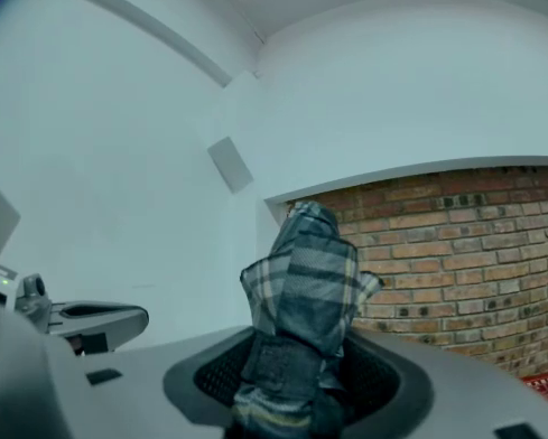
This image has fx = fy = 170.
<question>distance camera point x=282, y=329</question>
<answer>0.073 m</answer>
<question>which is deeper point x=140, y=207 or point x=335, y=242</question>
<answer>Point x=140, y=207</answer>
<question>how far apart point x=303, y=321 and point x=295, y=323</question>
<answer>0.004 m</answer>
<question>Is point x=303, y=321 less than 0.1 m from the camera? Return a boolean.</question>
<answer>True</answer>
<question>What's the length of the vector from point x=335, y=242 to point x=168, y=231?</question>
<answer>0.626 m</answer>
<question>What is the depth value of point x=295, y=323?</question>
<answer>0.072 m</answer>
